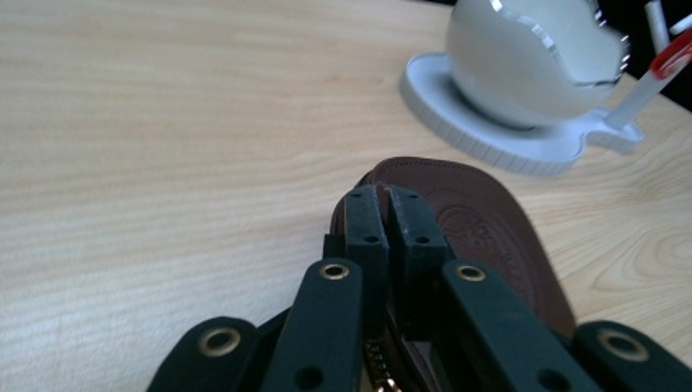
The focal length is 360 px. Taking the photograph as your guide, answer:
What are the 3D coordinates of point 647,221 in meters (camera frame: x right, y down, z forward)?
(0.232, 0.019, 0.271)

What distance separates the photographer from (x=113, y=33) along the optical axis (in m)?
0.25

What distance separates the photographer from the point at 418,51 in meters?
0.39

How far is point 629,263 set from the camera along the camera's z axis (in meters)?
0.23

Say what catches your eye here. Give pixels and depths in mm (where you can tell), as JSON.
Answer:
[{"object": "stand", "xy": [490, 139], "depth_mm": 264}, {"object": "pouch", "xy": [490, 237]}]

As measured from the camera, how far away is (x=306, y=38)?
333mm

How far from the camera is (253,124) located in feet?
0.73

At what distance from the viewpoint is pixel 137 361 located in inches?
4.68

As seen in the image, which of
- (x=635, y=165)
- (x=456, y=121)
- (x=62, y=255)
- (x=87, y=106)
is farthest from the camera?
(x=635, y=165)

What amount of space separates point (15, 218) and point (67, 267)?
33 mm

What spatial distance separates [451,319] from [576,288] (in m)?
0.18

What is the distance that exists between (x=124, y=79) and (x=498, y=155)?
25.8 centimetres

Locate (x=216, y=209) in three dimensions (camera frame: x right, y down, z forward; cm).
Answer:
(-6.3, 0.6, 17.1)

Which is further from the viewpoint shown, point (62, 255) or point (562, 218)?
point (562, 218)

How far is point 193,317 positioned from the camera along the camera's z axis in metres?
0.13

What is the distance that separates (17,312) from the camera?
119mm

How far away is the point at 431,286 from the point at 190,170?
147 millimetres

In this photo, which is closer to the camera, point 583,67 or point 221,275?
point 221,275
